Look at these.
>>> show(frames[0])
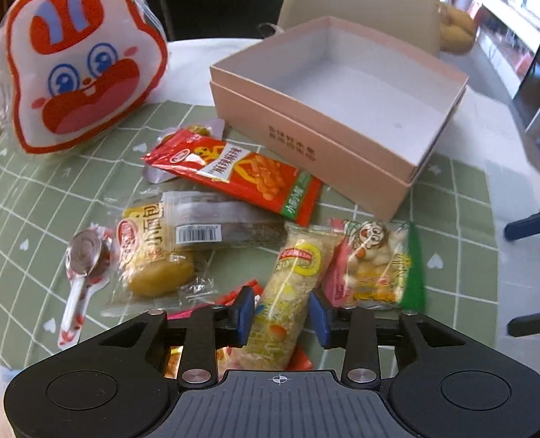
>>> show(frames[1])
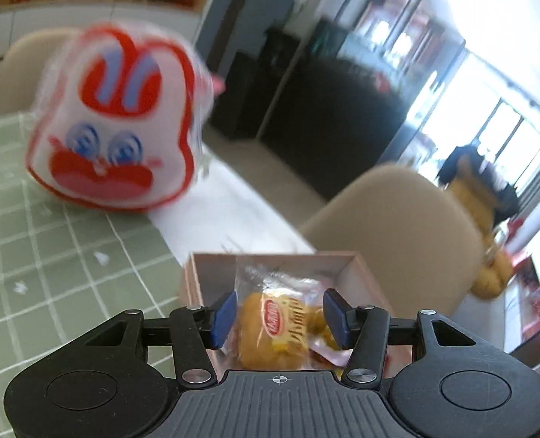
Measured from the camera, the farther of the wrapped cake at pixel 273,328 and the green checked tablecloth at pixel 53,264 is the green checked tablecloth.
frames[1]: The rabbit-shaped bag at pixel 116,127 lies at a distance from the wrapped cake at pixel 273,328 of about nine inches.
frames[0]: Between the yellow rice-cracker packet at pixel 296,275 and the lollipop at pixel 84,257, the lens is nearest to the yellow rice-cracker packet.
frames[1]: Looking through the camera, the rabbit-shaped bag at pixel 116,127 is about nine inches away.
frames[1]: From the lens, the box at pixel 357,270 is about twelve inches away.
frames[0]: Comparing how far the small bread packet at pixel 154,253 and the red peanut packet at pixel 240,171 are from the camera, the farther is the red peanut packet.
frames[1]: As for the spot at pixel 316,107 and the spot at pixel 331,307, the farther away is the spot at pixel 316,107.
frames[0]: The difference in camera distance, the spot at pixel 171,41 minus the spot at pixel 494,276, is sixty-seven inches.
